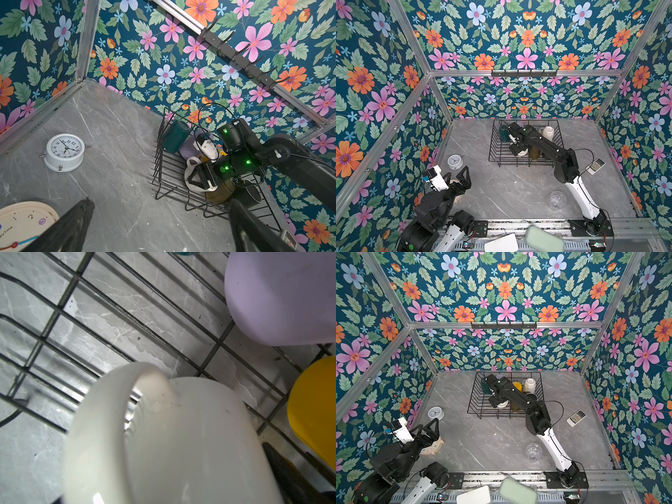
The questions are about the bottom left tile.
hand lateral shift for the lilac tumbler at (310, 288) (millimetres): right 47
